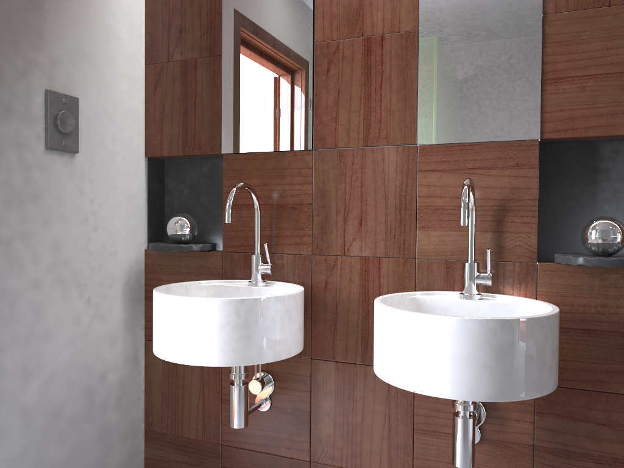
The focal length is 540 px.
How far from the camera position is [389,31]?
1.54m

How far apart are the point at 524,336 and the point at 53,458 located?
51.9 inches

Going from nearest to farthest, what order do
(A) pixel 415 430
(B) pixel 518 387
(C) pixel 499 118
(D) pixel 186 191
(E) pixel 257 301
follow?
(B) pixel 518 387 < (E) pixel 257 301 < (C) pixel 499 118 < (A) pixel 415 430 < (D) pixel 186 191

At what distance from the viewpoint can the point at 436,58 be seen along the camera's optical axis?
148 centimetres

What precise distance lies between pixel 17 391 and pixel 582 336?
4.82ft

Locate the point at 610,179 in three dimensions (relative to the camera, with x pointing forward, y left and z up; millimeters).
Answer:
(1436, -793, 145)

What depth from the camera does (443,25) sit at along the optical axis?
1.47m

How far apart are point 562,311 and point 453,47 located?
752mm

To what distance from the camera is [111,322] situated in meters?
1.74

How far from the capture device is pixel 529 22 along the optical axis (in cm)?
139

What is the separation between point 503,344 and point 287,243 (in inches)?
30.7

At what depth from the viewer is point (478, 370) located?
1069mm

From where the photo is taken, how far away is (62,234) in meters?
1.55

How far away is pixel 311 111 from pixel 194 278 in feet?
2.21

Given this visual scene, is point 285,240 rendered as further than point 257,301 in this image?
Yes

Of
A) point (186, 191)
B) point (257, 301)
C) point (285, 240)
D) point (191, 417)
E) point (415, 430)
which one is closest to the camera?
point (257, 301)

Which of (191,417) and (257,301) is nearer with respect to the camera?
(257,301)

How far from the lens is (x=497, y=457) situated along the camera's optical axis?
57.1 inches

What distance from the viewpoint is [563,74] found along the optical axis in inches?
53.9

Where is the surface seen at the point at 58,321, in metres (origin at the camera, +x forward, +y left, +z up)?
(1.54, 0.72, -0.25)

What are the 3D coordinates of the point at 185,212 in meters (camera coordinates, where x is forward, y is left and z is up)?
(1.95, 0.46, 0.08)

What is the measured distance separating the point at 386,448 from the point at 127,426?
871 millimetres

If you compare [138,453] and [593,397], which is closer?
[593,397]
